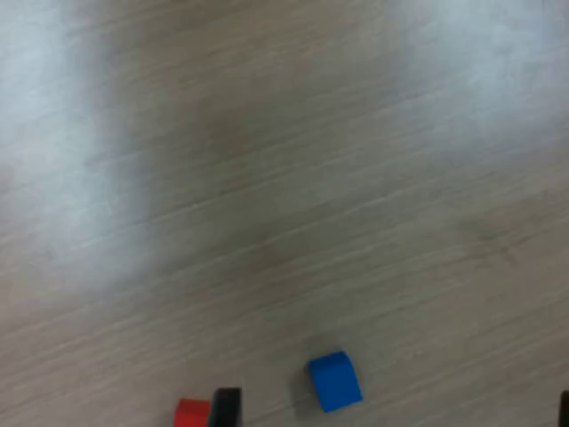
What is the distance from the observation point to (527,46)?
1.213ft

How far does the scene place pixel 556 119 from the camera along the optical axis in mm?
370

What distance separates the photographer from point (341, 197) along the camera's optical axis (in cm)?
35.7

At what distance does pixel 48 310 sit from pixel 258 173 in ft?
0.51

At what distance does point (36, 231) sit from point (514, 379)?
32.2 cm

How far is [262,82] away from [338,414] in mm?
221

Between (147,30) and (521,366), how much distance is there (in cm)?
32.8

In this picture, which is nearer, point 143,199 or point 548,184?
point 143,199

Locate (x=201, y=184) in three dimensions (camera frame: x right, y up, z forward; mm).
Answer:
(-53, 20, 349)

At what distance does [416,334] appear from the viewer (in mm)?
359

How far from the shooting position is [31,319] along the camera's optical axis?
13.36 inches

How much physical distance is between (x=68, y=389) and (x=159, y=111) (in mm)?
182

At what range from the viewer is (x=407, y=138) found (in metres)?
0.36

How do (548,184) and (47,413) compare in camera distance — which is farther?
(548,184)

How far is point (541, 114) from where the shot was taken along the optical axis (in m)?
0.37

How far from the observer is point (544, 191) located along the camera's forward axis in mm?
368

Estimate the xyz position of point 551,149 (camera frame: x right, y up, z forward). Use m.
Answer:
(0.180, 0.044, 0.369)

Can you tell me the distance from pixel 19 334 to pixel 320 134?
0.23 meters

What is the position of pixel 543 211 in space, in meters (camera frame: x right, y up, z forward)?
(0.174, 0.003, 0.368)

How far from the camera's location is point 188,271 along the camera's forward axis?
0.35m
